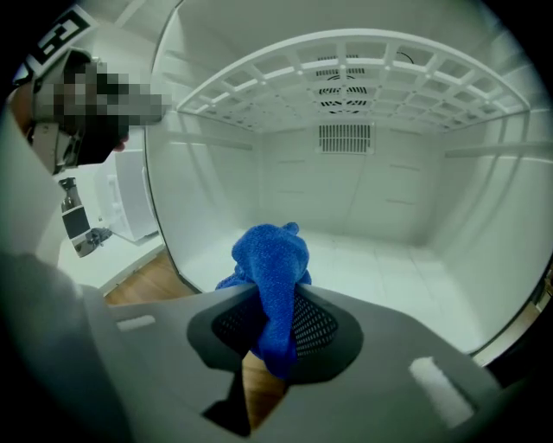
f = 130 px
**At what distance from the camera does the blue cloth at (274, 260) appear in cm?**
9.3 cm

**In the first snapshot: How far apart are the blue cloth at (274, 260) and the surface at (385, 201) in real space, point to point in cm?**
22.6 cm

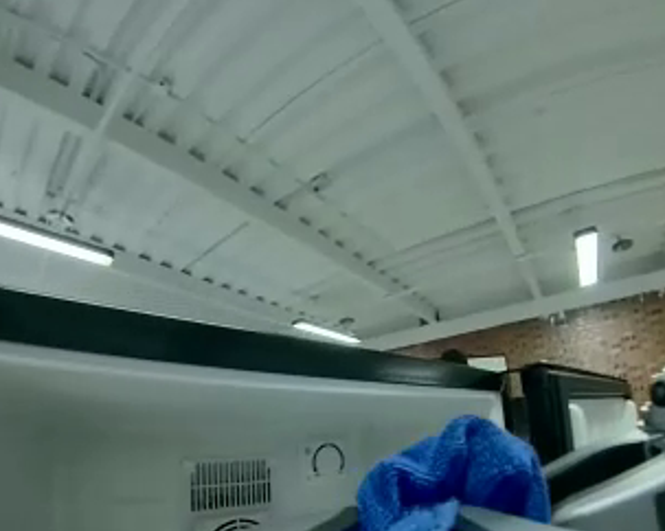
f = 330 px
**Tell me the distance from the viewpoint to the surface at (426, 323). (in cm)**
419.5 cm

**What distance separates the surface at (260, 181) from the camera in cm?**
244.2 cm

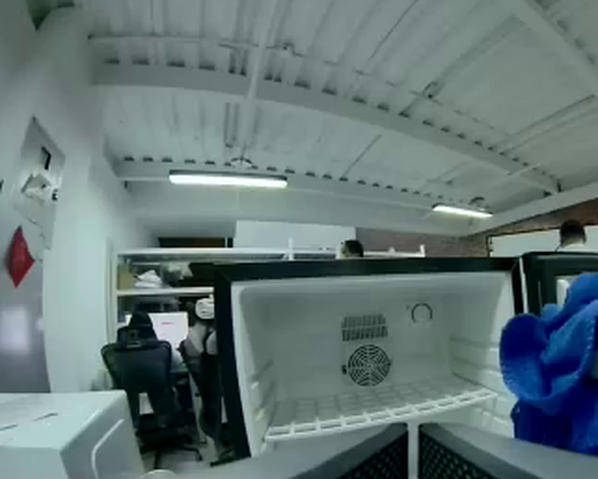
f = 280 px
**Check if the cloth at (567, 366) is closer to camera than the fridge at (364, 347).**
yes

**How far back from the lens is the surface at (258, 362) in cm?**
37.4 cm

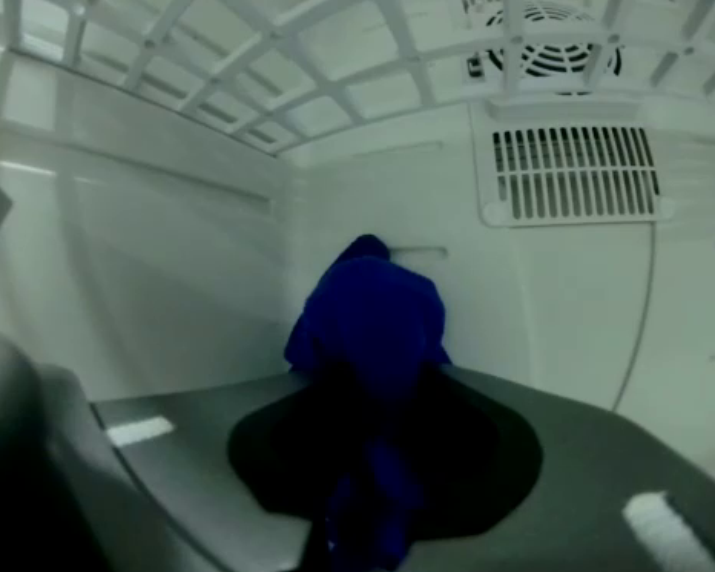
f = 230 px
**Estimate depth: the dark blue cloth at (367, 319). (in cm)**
9.3 cm

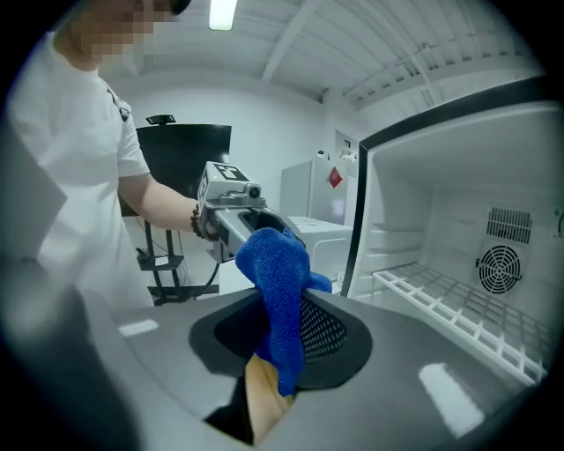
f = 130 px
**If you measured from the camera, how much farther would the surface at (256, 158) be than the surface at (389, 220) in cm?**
117.1 cm

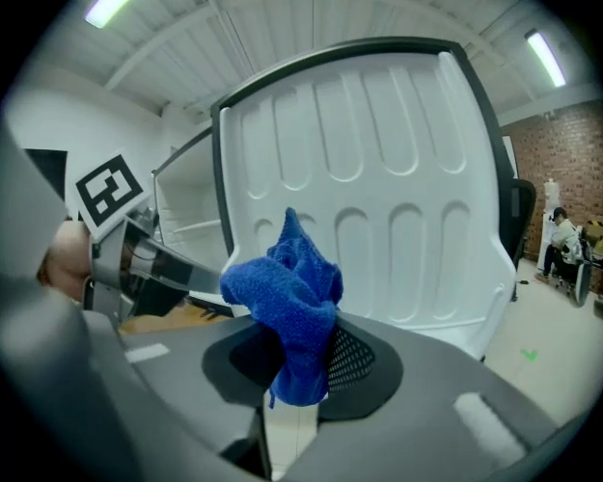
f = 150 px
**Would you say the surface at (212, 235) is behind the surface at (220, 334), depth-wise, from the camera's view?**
yes

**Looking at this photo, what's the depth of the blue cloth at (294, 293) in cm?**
7.9 cm

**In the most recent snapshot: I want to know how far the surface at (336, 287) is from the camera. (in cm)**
9.7 cm

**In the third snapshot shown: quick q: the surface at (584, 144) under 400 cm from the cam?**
yes

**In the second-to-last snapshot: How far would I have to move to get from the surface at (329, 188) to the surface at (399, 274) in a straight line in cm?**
104.8 cm

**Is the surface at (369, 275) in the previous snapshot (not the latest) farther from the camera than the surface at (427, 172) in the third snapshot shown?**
no

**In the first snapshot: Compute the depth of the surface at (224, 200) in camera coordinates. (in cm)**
21.2 cm

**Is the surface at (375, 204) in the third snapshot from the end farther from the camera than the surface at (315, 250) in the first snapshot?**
no

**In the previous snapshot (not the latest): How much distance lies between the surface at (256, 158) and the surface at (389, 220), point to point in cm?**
144.0 cm

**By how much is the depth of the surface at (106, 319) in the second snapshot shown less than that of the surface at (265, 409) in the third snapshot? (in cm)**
23.9 cm

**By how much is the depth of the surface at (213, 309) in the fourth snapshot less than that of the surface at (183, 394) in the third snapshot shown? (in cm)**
236.4 cm

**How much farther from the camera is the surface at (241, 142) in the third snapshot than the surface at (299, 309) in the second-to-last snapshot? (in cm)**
298.8 cm

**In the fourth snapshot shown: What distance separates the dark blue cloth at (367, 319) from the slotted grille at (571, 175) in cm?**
11.9 cm

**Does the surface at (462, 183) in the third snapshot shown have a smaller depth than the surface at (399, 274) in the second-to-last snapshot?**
no

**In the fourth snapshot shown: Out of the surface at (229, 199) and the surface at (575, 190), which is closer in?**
the surface at (575, 190)

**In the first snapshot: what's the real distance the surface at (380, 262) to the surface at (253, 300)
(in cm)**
18.0 cm

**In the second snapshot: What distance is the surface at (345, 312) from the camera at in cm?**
410.9 cm

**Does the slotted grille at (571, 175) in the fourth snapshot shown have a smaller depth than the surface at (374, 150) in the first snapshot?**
yes

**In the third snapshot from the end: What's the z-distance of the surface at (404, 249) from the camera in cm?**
12.0 cm

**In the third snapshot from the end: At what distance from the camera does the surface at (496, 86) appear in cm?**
6.3 cm

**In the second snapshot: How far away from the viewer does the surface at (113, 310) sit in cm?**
13.1 cm

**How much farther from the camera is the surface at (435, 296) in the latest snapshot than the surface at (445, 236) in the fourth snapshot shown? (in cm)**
2.7 cm

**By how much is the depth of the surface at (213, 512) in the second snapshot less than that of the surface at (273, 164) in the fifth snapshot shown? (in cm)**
116.0 cm

